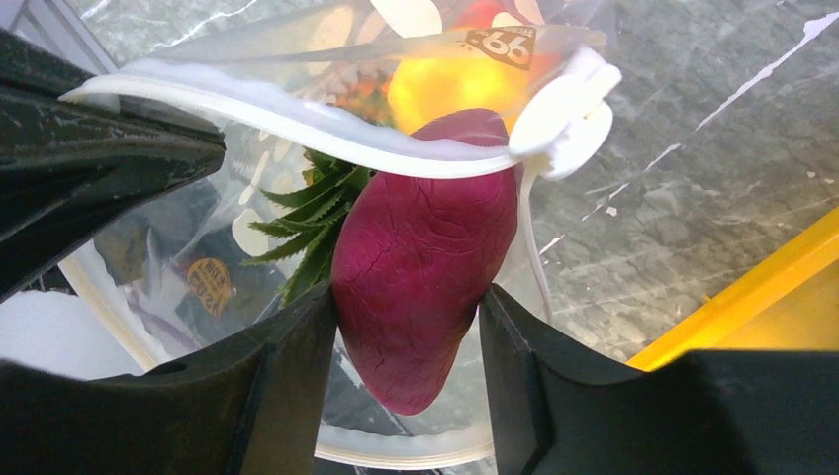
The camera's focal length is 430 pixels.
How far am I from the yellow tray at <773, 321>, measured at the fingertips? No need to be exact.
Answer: Roughly 28 cm.
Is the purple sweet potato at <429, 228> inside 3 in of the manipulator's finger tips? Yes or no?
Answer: Yes.
